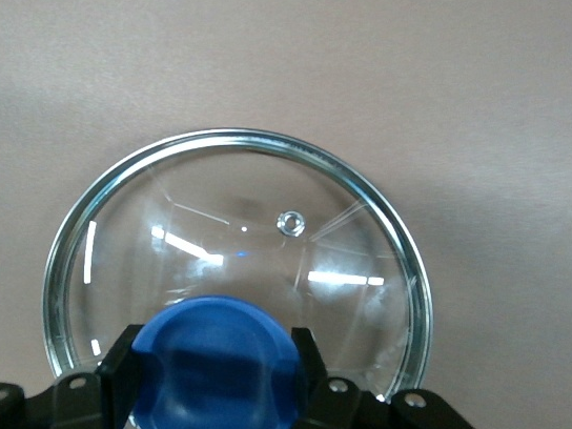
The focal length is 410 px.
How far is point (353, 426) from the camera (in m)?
0.099
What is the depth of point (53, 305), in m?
0.182
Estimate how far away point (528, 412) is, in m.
0.199
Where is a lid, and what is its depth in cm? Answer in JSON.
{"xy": [256, 217], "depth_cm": 18.0}
